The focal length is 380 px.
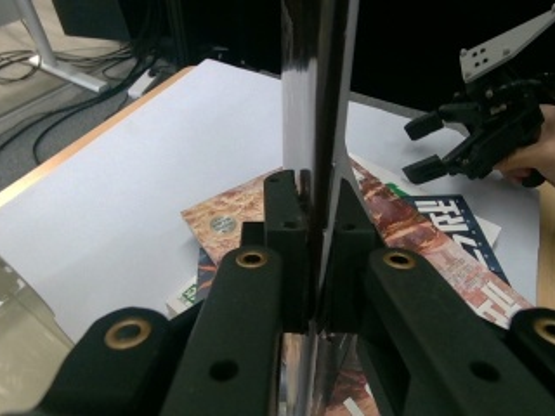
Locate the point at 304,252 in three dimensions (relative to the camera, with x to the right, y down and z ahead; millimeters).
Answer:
(6, 10, 84)

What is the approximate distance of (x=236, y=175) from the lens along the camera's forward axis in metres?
0.428

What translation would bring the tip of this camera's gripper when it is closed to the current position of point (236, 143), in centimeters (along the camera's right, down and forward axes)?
(-6.1, -8.3, 35.7)

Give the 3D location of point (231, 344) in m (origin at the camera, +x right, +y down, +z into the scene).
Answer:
(-0.007, 0.020, 0.055)

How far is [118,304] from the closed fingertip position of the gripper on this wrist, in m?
0.263

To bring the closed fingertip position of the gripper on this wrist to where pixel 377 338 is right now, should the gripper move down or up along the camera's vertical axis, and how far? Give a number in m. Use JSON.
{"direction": "down", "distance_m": 0.025}

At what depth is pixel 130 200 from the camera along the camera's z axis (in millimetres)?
397

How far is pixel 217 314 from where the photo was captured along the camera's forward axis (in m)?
0.061

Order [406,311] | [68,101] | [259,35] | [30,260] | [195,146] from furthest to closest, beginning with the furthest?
1. [68,101]
2. [259,35]
3. [195,146]
4. [30,260]
5. [406,311]

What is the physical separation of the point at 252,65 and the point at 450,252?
1.508 metres

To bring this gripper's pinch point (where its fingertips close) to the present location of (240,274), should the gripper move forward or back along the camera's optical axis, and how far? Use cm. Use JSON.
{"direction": "back", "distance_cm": 4.0}

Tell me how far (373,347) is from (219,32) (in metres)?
1.720

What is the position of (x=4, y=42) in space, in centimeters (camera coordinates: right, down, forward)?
(-146.6, -88.9, 200.5)

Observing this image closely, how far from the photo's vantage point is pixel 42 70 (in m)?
1.854

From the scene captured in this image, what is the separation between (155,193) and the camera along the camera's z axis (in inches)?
15.99

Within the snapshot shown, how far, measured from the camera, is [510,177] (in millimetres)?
410

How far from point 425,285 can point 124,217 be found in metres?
0.362

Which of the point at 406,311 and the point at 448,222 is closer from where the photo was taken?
the point at 406,311

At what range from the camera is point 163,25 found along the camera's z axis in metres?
1.694

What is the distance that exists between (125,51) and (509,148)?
2.096 meters

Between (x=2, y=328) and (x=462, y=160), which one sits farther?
(x=462, y=160)

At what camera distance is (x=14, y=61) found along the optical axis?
189.9 centimetres

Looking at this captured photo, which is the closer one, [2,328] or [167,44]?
[2,328]

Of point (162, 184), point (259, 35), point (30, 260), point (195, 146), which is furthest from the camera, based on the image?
point (259, 35)

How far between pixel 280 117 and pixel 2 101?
1.729 metres

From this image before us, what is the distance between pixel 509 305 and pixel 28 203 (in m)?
0.459

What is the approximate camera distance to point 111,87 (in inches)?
68.85
